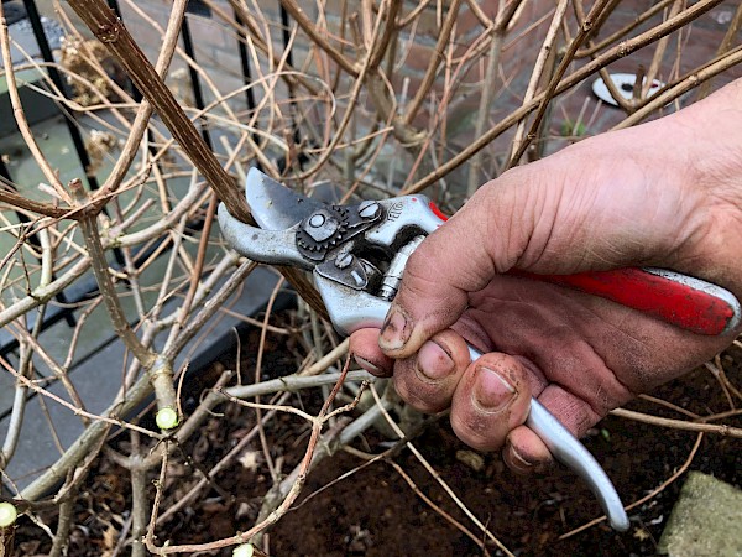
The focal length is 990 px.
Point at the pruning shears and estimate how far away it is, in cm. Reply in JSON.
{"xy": [382, 258], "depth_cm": 41.5}
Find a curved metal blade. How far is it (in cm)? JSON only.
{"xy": [276, 202], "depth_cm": 40.5}
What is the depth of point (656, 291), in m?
0.381
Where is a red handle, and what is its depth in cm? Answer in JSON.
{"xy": [654, 293], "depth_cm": 38.2}
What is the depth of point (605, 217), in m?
0.382
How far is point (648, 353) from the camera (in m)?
0.414
